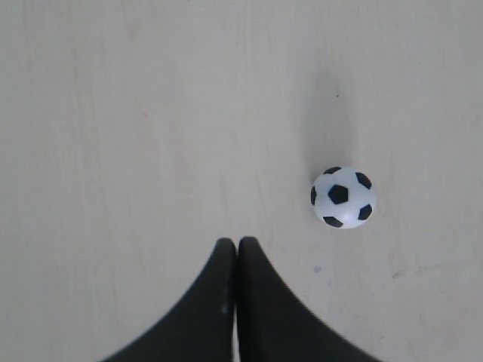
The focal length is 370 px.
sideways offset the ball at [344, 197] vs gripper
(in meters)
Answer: About 0.056 m right.
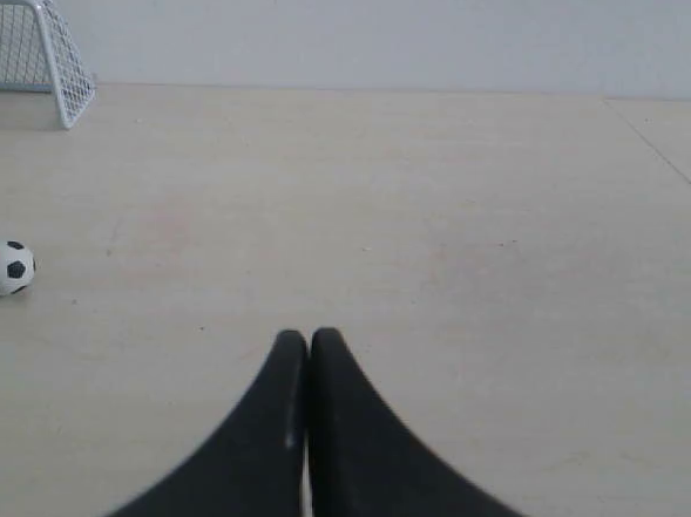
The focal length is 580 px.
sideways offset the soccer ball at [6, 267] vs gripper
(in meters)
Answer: About 0.187 m left.
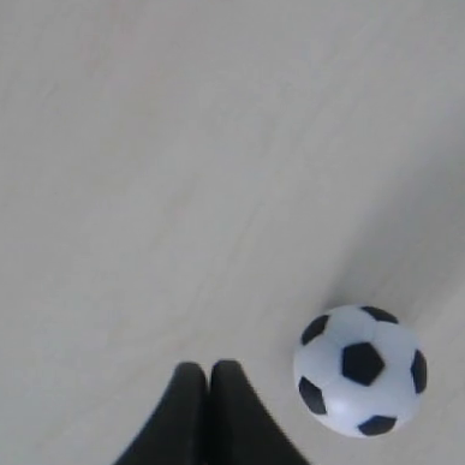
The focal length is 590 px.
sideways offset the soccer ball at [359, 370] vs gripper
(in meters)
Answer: About 0.038 m right.
